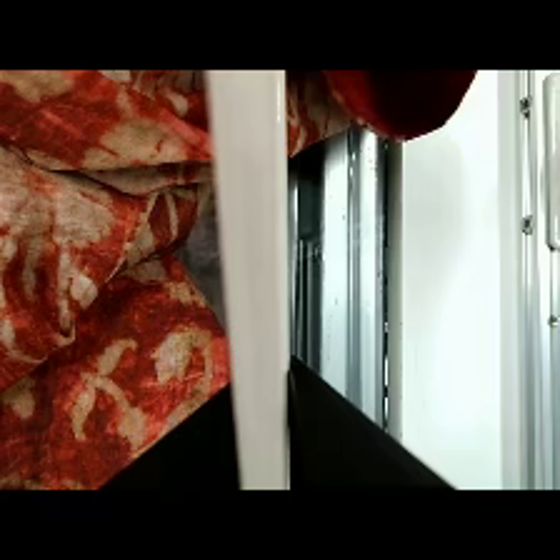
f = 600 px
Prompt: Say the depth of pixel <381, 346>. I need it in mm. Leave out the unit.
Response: 325

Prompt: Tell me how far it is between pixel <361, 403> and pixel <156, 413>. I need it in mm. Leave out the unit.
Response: 116

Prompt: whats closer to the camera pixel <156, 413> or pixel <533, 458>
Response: pixel <156, 413>

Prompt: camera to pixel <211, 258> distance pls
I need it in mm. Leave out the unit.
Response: 305

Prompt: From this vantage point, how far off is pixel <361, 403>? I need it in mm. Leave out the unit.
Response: 323

